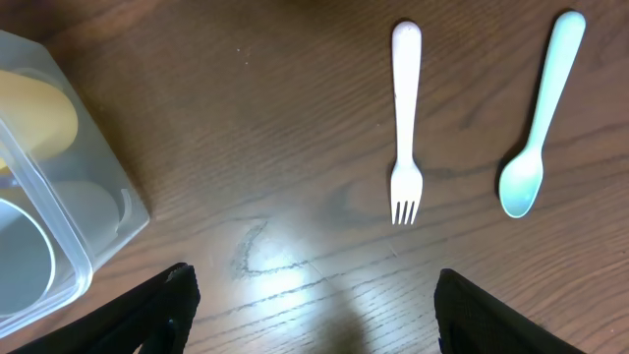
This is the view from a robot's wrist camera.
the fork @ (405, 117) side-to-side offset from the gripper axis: right: 73mm
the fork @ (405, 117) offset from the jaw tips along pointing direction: 176mm
